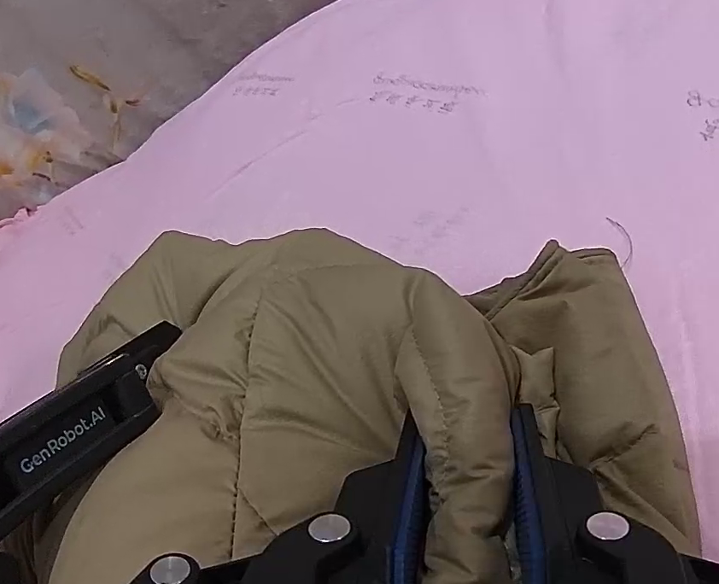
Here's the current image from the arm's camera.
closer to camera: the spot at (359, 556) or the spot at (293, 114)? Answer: Of the spot at (293, 114) and the spot at (359, 556), the one nearer the lens is the spot at (359, 556).
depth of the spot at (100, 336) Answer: Looking through the camera, the spot at (100, 336) is about 214 millimetres away.
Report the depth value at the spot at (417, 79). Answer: Relative to the camera, the spot at (417, 79) sits at a depth of 340 millimetres.
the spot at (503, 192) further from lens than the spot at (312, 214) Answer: no
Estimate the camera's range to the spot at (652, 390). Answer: In camera coordinates, the spot at (652, 390) has a depth of 105 millimetres.
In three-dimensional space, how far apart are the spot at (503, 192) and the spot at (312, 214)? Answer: The actual distance between the spot at (503, 192) and the spot at (312, 214) is close to 129 millimetres.
